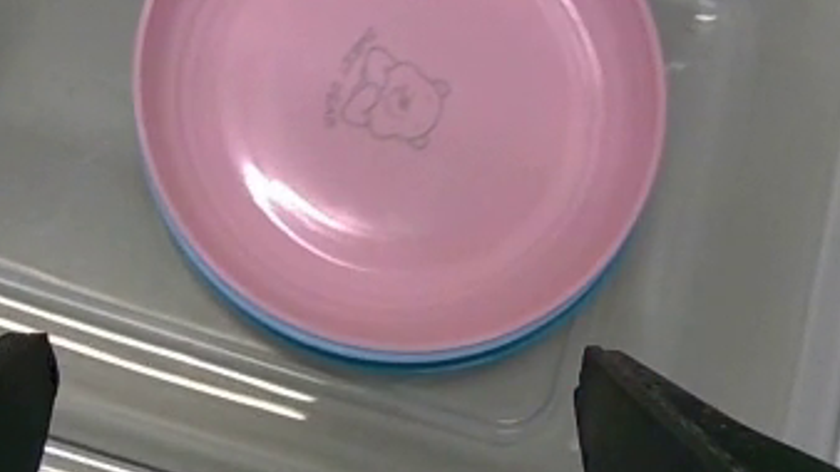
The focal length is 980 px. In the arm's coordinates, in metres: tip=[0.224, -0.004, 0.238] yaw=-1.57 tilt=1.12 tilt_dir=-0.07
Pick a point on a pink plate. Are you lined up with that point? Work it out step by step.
Pink plate: at (401, 60)
Where the gripper would land if lowered straight down: (256, 439)
Offset right in the picture ≈ 0.049 m
Offset up in the picture ≈ 0.137 m
Picture right, in the arm's axes = (cos(yaw), sin(yaw)) = (cos(-1.57), sin(-1.57)) = (0.001, -1.000)
Picture up, in the arm's axes = (-sin(yaw), cos(yaw)) = (1.000, 0.001)
Move = offset right × picture right + offset up × picture up = 0.049 × (0.001, -1.000) + 0.137 × (1.000, 0.001) = (0.137, -0.049) m
Target = tip + move = (0.224, -0.004) + (0.137, -0.049) = (0.361, -0.053) m
Length of the move = √(0.137² + (-0.049)²) = 0.145 m
Lined up (within 0.02 m)? 0.145 ≥ 0.02, so no
